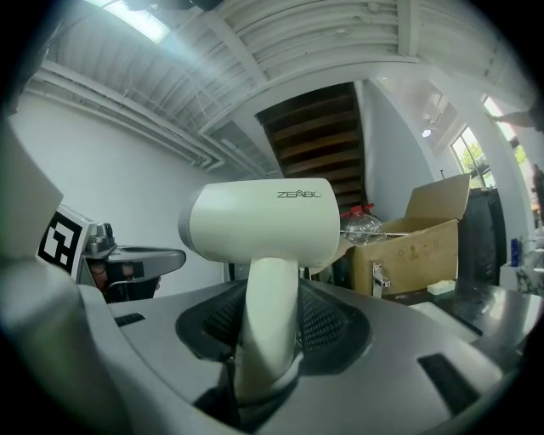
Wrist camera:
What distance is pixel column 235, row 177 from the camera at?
That's 2.899 m.
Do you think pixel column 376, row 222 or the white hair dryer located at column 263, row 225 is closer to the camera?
The white hair dryer located at column 263, row 225, by the look of it.
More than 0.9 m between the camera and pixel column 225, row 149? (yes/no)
yes
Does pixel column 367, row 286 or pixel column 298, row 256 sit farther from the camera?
Probably pixel column 367, row 286.
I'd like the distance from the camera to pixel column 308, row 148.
1.683 m.
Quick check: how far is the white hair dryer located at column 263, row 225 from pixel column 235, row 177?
Looks like 3.081 m.
